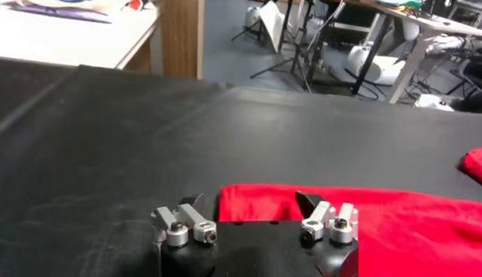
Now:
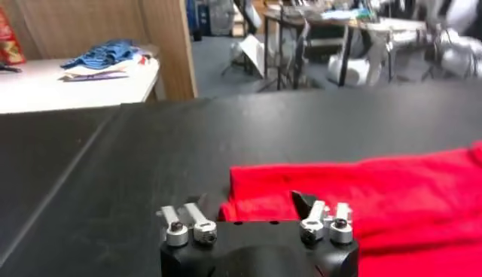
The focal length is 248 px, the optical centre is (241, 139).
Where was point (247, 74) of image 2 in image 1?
[259, 45]
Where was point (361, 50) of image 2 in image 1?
[390, 44]
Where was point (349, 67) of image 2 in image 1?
[373, 62]
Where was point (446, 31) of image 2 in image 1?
out of view
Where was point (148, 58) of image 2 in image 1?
[144, 1]
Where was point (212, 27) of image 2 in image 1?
out of view
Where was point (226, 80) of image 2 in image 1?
[236, 47]
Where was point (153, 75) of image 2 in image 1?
[145, 27]
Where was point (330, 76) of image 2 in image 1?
[348, 66]
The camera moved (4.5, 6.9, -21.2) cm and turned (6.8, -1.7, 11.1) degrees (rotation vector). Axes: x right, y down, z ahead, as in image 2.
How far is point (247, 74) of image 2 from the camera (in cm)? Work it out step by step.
Same point in image 1: (259, 45)
Lens distortion: small
Without the rotation = (259, 45) rotated by (-6.8, 1.7, -11.1) degrees = (251, 75)
Shift in x = 251 - 247 = 4 px, too small to triangulate
Estimated depth ≈ 334.4 cm
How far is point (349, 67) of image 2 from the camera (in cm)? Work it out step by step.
Same point in image 1: (373, 62)
Lens distortion: small
Without the rotation = (373, 62) rotated by (-6.8, 1.7, -11.1) degrees = (363, 68)
Shift in x = 363 - 349 = 14 px
Pixels from centre = 363 - 241 = 122 px
Depth = (focal length * move right - pixels from centre * move ahead) / shift = (248 * 4.5 - 122 * (-21.2)) / 14 = (1116 - (-2586.4)) / 14 = 3702.4 / 14 = 264.5 cm
